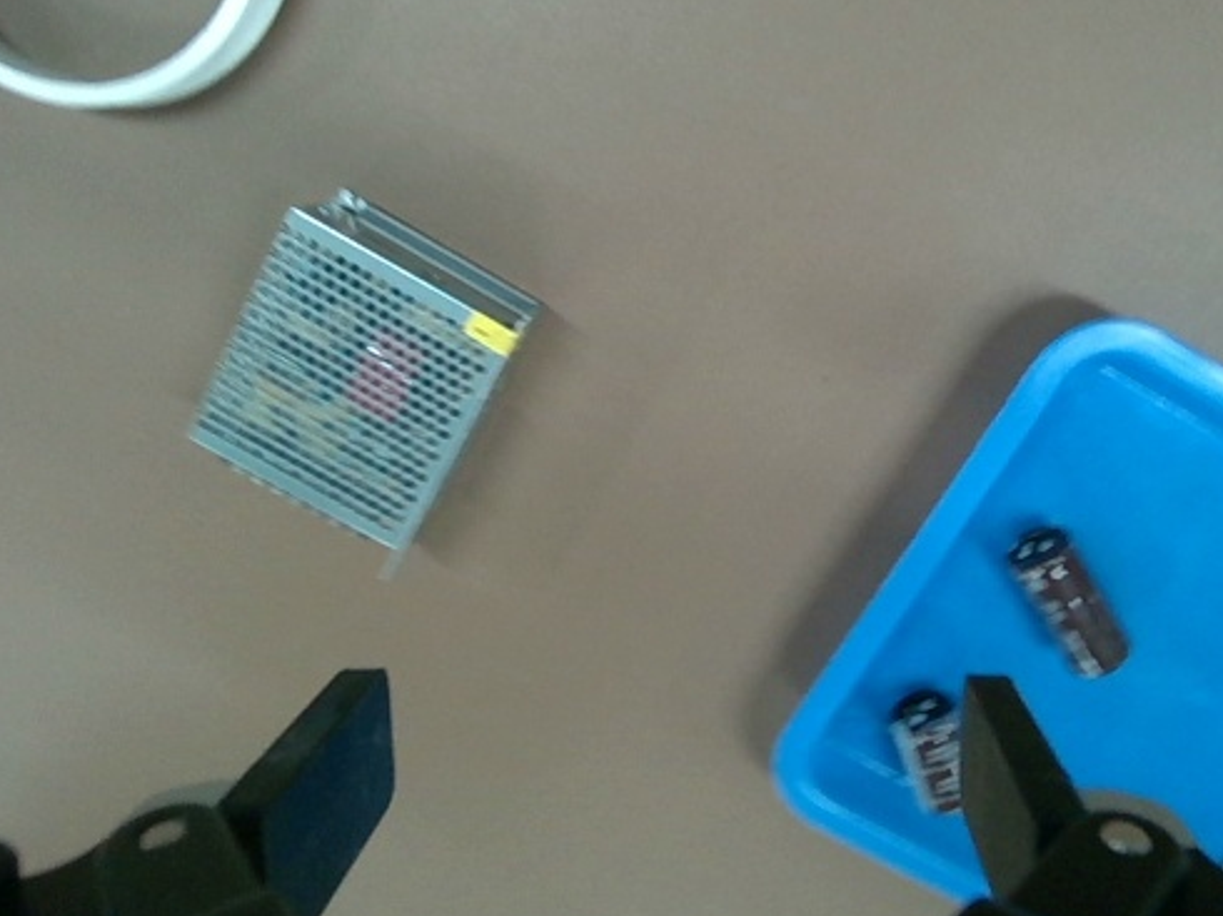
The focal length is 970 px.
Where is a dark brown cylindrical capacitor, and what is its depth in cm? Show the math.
Pixel: (1047, 567)
Endpoints: (1028, 532), (1107, 671)
Apparent size = √((1107 - 1028)² + (671 - 532)²) = 160 px
Physical size ≈ 6.6 cm
Depth = focal length × physical size / apparent size = 970 × 6.6 / 160 = 40.0 cm
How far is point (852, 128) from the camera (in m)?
0.390
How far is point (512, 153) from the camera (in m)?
0.398
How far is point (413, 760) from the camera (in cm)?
46.8
